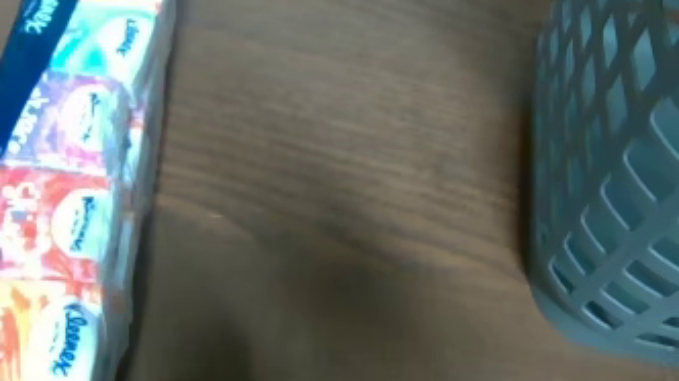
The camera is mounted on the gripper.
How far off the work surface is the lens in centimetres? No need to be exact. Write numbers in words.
Thirty-two centimetres
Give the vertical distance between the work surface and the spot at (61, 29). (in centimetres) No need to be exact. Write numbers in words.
Six centimetres
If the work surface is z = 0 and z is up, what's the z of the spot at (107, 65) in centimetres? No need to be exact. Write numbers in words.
Six centimetres
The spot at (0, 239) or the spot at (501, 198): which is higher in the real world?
The spot at (0, 239)
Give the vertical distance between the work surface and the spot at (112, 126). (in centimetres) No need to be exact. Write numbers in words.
Five centimetres
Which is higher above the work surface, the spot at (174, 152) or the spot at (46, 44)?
The spot at (46, 44)
